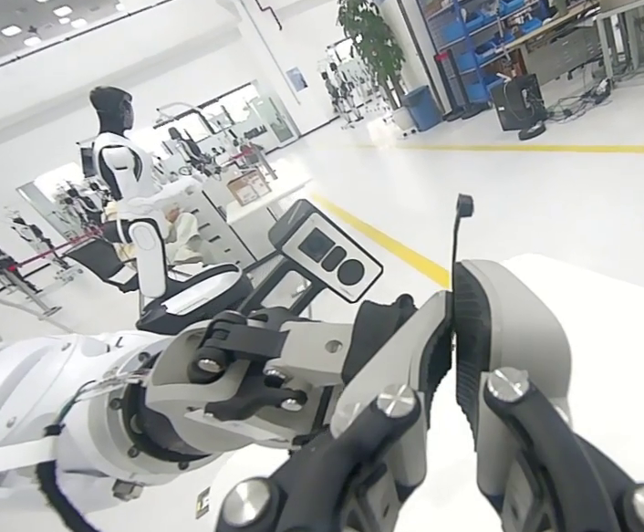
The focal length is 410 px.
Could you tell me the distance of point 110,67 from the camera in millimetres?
6319

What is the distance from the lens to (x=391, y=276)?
2.416 meters

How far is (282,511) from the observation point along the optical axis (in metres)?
0.073

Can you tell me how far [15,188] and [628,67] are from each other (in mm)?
6978

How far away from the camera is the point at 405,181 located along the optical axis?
3.846 meters

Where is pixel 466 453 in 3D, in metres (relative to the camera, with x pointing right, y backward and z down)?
(0.150, -0.391, 0.198)

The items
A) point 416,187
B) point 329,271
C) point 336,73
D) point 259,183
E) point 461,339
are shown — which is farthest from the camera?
point 336,73

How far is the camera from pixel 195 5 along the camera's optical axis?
634.4cm

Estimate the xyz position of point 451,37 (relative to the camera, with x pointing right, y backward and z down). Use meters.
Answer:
(1.427, -4.329, -2.488)

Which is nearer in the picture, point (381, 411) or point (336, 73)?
point (381, 411)

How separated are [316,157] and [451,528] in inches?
240.10

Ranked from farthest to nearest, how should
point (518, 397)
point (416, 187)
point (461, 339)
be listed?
point (416, 187)
point (461, 339)
point (518, 397)

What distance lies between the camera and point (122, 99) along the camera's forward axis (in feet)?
9.286

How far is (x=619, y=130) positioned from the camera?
2.343 meters

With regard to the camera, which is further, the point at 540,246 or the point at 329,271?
the point at 540,246

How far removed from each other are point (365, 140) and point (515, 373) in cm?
614.0

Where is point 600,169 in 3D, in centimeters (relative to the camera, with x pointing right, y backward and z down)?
(164.8, -207.6, -59.3)

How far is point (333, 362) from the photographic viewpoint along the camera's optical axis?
155 millimetres

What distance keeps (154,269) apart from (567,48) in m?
3.893

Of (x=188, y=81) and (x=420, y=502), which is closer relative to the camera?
(x=420, y=502)

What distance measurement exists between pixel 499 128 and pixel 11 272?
5.873 meters

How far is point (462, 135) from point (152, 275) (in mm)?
3084

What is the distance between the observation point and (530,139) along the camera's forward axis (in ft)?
10.098
